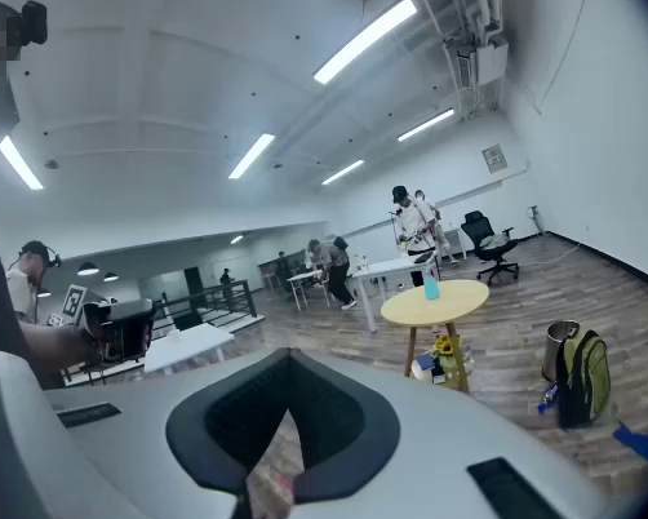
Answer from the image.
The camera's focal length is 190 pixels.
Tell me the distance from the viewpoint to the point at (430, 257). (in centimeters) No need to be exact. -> 215
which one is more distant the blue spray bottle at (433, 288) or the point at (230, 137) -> point at (230, 137)
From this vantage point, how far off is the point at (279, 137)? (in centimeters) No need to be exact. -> 387
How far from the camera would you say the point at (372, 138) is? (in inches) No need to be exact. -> 174
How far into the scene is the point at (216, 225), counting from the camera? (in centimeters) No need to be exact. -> 415
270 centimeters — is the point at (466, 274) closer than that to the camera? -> no
